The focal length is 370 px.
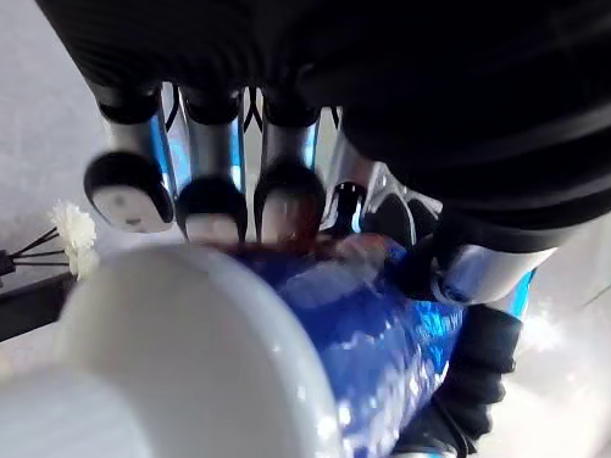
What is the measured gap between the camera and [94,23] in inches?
2.55

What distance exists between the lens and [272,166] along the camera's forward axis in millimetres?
122

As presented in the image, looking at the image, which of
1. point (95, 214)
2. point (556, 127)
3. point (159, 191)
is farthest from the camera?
point (95, 214)

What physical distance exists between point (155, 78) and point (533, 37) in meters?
0.068

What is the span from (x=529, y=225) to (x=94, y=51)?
0.087 meters

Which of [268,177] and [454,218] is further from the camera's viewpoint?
[268,177]

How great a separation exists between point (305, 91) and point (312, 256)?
0.038 metres

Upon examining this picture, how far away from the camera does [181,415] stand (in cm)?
5.3

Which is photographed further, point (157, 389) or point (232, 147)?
point (232, 147)

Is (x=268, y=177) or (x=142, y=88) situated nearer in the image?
(x=142, y=88)

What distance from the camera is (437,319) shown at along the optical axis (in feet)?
0.407

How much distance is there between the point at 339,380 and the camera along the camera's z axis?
6.2cm

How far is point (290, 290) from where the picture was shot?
6.7 cm

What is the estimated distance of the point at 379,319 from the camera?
8.4 cm

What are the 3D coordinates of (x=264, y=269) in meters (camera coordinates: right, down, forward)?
(-0.008, 0.008, 0.068)

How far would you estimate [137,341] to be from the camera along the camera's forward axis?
59 mm

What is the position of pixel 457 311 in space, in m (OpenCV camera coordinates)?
(0.067, 0.036, 0.161)

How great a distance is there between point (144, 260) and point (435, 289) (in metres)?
0.072

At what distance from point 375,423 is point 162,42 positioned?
0.081 metres

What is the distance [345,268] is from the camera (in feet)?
0.299

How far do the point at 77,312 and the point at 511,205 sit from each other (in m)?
0.079

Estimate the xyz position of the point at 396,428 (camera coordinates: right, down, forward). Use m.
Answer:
(0.021, 0.046, 0.082)

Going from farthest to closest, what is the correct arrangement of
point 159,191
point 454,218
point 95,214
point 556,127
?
1. point 95,214
2. point 159,191
3. point 454,218
4. point 556,127
